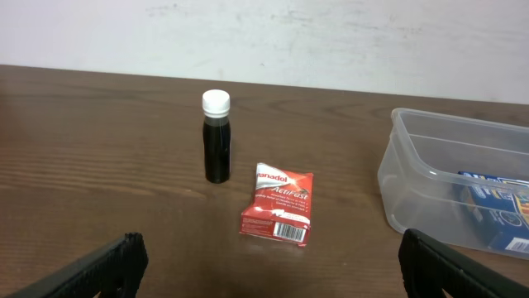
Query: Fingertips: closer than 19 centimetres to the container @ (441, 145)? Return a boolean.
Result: false
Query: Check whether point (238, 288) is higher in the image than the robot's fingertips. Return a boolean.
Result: false
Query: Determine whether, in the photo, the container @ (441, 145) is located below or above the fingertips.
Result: above
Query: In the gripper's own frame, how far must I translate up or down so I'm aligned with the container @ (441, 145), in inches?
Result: 2.8 down
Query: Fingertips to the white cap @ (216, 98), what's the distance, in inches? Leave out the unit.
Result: 8.7
